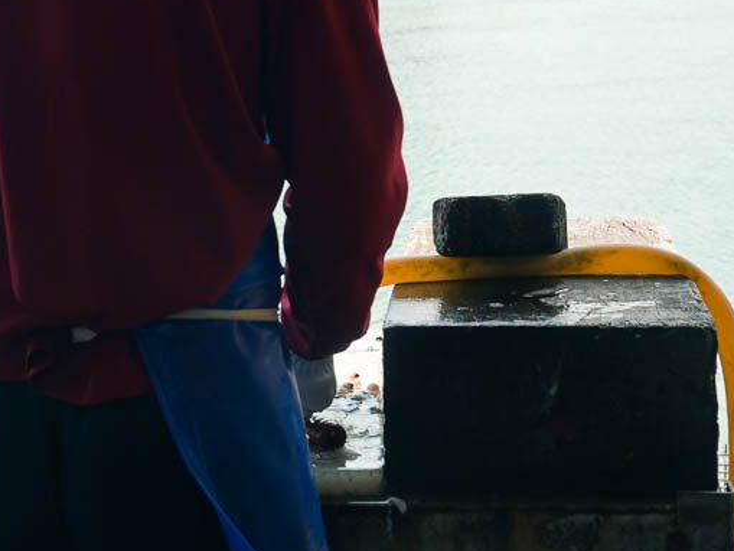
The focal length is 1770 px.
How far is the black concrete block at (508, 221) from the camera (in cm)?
223.0
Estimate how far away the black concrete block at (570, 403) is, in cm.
197.9
